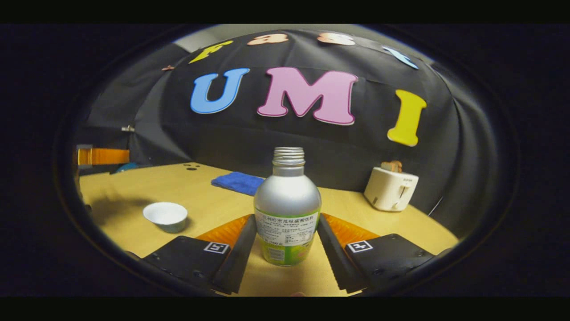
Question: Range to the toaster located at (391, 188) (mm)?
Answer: The depth is 344 mm.

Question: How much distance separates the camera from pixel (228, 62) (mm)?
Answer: Somewhere near 435 mm.

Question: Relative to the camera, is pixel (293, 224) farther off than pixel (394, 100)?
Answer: no

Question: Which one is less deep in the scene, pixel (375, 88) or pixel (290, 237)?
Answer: Pixel (290, 237) is the nearer one.

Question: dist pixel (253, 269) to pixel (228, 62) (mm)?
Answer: Close to 770 mm.

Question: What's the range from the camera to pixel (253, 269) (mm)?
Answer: It's 133 mm away.

